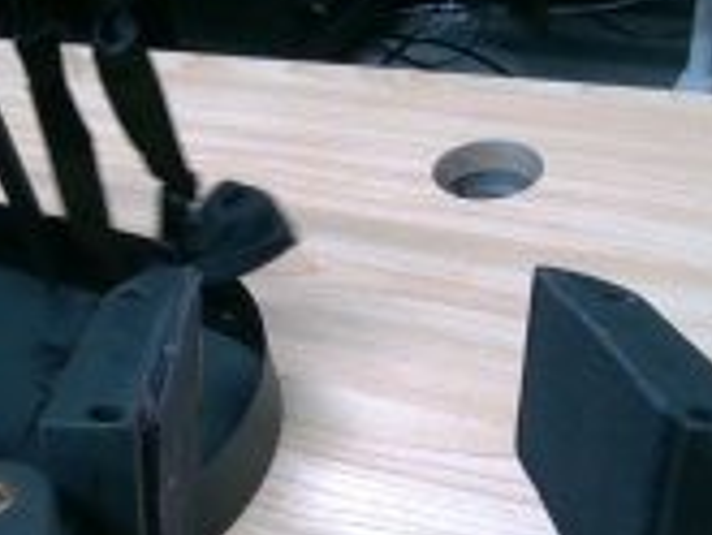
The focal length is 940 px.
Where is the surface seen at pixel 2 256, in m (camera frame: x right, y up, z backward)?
(-0.167, 0.005, -0.431)

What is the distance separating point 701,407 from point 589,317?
1.7 centimetres

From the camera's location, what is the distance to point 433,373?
34.0cm

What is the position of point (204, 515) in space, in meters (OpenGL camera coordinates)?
(-0.047, -0.076, -0.283)

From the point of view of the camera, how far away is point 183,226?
308mm

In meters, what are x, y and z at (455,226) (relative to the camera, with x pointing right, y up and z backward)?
(0.042, 0.017, -0.408)

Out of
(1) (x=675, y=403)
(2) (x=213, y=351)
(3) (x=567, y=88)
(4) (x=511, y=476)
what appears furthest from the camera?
(3) (x=567, y=88)

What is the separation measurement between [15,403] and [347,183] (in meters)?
0.182

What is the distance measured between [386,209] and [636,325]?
0.337m

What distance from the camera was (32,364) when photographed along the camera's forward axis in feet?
1.216

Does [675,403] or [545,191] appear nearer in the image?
[675,403]

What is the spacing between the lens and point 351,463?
312 millimetres

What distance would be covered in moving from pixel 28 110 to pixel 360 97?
0.682ft

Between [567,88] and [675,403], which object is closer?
[675,403]

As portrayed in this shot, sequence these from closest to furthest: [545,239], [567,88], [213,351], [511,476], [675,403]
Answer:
[675,403]
[511,476]
[213,351]
[545,239]
[567,88]

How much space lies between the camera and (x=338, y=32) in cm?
184.7

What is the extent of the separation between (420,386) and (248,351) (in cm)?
6.8

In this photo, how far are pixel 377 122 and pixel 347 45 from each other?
1467 millimetres

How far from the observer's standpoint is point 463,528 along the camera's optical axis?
28.7 centimetres

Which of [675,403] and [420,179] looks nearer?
[675,403]

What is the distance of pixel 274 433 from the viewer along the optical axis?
316 mm

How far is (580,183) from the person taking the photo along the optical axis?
1.377ft

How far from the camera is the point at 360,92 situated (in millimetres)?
515
